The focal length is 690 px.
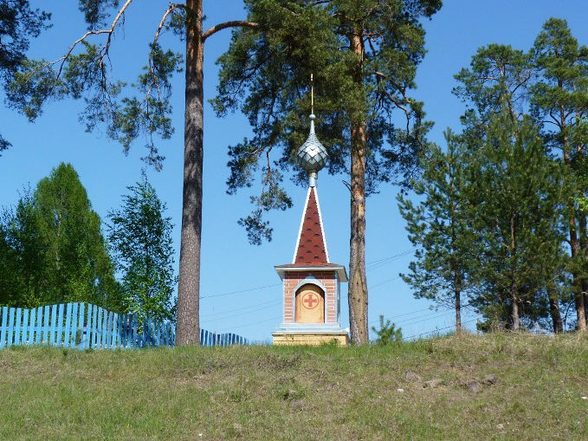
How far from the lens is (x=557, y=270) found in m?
20.5

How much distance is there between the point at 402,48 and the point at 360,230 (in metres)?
5.30

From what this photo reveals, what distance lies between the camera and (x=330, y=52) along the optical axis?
1573cm

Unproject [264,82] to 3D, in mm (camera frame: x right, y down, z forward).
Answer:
(-794, -3716, 18723)

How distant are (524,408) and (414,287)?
44.0 feet

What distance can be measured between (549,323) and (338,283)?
504 inches

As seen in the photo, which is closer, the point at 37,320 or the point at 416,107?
the point at 37,320

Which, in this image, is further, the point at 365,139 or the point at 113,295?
the point at 113,295

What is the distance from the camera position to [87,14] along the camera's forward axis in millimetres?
16324

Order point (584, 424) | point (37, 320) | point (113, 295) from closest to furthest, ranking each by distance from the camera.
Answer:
point (584, 424)
point (37, 320)
point (113, 295)

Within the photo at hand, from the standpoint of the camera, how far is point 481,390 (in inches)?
390

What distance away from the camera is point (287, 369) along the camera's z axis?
11.1 metres

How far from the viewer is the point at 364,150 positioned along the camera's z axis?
1766 cm

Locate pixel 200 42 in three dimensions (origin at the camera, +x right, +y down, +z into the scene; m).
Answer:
(-2.09, -3.97, 15.53)

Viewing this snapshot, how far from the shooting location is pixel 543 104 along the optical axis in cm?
2509

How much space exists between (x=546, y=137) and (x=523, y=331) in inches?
597

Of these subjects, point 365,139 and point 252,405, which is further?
point 365,139

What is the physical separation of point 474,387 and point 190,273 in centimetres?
662

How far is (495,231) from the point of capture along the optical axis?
67.2 feet

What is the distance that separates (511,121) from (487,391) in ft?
45.8

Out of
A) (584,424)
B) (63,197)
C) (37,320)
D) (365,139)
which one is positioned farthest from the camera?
(63,197)

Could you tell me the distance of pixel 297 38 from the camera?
1531cm

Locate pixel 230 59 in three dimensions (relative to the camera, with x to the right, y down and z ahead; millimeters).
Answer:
(-1663, -4239, 18260)
